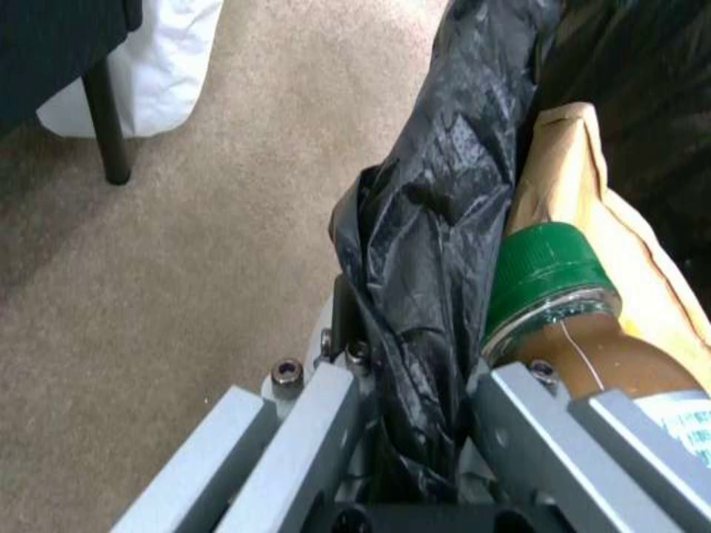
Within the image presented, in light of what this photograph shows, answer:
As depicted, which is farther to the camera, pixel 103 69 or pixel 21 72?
pixel 103 69

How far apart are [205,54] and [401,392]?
1.284 ft

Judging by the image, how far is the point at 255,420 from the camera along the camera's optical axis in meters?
0.08

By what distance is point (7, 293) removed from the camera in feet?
1.20

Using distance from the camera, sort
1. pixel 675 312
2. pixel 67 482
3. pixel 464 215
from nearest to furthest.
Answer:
1. pixel 464 215
2. pixel 675 312
3. pixel 67 482

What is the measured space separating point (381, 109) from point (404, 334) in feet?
1.96

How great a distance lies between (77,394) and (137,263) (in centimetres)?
12.0

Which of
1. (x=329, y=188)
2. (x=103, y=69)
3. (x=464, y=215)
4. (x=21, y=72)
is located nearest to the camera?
(x=464, y=215)

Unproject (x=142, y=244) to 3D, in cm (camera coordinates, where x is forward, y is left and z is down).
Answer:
(43.2, 25.6, -1.8)

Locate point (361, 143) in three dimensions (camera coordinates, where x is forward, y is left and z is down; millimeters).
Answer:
(611, -9, -153)

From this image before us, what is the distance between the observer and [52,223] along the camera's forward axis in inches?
15.62

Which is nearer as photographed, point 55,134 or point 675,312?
point 675,312

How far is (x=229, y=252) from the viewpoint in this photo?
475 mm

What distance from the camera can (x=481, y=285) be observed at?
97 millimetres

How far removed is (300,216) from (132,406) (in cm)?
27.4

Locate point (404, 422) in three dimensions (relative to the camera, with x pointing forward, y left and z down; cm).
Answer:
(8.9, -1.2, 2.9)

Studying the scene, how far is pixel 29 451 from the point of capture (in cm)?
34.7

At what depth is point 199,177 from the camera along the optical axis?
0.48 metres

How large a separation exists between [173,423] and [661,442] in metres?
0.44

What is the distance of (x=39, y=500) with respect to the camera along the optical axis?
0.34 metres

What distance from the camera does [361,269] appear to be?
0.10m

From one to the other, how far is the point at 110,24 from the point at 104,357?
26.2cm
